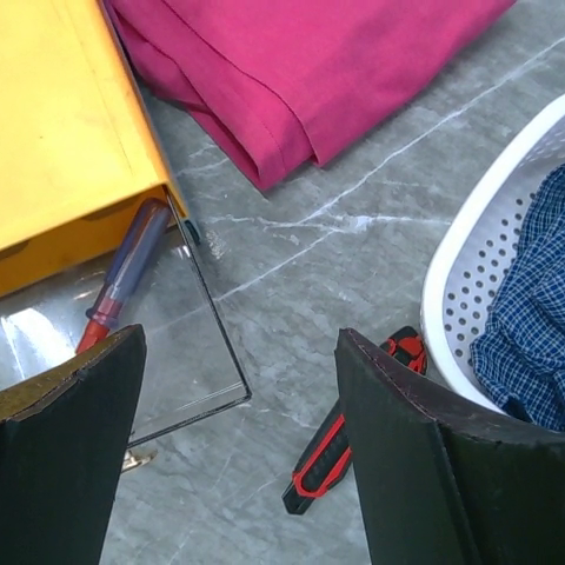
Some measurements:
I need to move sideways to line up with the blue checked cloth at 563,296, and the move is 8.4 in right.
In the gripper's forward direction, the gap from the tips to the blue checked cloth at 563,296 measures 4.4 in.
